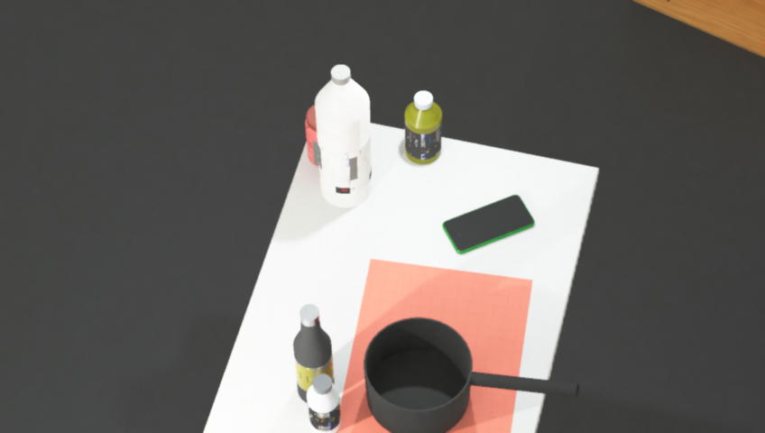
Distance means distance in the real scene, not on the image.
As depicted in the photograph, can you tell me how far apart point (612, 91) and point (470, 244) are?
139.4 centimetres

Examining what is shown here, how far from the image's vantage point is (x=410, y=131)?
10.571 feet

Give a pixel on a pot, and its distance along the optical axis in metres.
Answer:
(431, 377), 3.037 metres

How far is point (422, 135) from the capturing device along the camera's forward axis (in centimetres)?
321.6

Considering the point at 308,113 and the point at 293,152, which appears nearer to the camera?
the point at 308,113

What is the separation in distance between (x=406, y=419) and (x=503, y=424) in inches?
6.63

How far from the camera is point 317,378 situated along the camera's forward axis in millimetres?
2898

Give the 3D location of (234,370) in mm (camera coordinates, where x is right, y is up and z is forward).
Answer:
(-239, -248, 3055)

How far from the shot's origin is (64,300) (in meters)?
4.158

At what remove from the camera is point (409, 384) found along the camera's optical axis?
9.940 ft

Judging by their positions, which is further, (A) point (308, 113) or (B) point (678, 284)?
(B) point (678, 284)

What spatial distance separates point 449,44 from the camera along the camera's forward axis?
456.1 centimetres

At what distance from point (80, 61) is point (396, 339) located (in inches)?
70.22

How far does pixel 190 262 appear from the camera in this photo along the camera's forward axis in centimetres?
421.2

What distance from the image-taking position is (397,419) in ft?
9.632

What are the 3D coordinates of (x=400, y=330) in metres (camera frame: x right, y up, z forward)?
(0.028, -0.181, 3.012)

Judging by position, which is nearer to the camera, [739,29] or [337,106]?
[337,106]

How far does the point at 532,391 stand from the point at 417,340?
232mm
